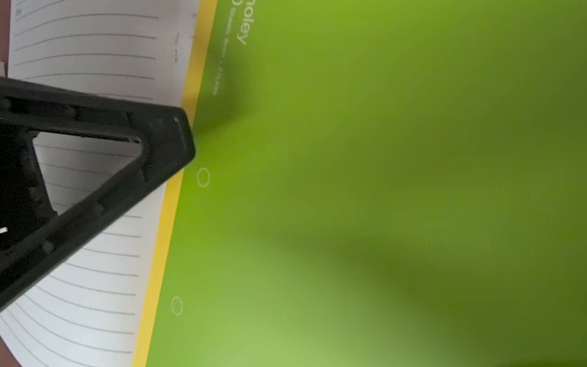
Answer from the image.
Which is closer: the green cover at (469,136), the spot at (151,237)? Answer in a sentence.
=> The green cover at (469,136) is closest.
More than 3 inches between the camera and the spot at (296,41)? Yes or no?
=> Yes
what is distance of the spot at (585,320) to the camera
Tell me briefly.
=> Approximately 4 inches.
